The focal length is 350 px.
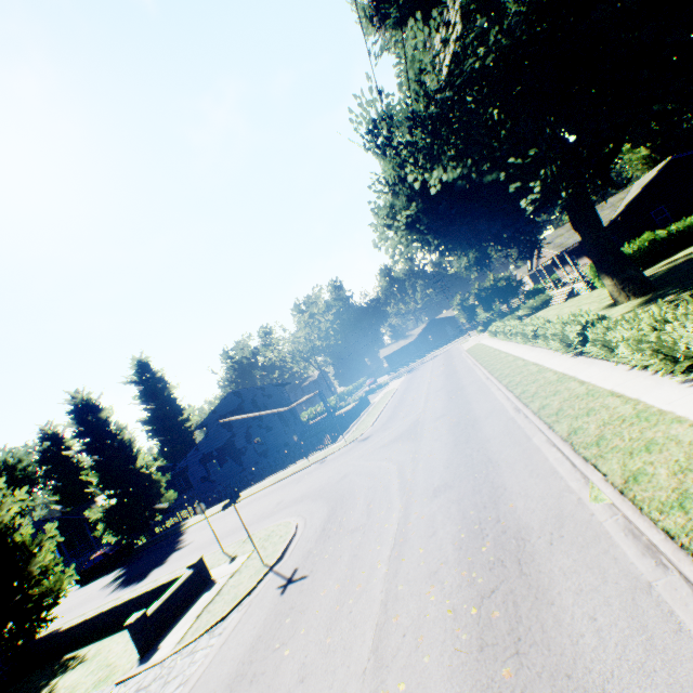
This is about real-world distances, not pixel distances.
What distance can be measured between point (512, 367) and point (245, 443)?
27.0 metres

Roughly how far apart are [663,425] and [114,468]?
1500 inches

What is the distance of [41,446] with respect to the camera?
172ft

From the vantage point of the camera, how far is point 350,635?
19.8 ft

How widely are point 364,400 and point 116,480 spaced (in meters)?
25.7

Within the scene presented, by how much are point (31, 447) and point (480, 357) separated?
59.5m

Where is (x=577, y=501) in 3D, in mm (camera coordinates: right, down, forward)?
(4126, 2773, 6184)

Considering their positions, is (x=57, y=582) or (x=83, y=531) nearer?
(x=57, y=582)

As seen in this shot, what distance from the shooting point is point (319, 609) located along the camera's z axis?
725cm

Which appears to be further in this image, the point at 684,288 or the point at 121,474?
the point at 121,474

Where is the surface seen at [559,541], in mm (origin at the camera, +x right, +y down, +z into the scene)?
(3392, 3116, 5523)

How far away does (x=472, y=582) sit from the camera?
5.69m

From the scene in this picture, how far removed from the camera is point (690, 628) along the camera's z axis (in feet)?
11.6

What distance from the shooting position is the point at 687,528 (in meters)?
4.43

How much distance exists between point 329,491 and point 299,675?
9563 mm

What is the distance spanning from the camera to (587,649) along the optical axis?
3.84 metres

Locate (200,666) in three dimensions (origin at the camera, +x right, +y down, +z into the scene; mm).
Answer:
(-3179, 6983, 7562)

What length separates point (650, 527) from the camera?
15.5 feet

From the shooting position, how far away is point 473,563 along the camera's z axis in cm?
609

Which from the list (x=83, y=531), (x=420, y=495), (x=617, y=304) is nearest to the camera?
(x=420, y=495)

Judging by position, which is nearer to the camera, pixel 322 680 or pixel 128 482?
pixel 322 680

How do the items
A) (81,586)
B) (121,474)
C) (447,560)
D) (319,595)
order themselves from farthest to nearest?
1. (121,474)
2. (81,586)
3. (319,595)
4. (447,560)

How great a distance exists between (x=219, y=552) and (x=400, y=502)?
9.71 metres
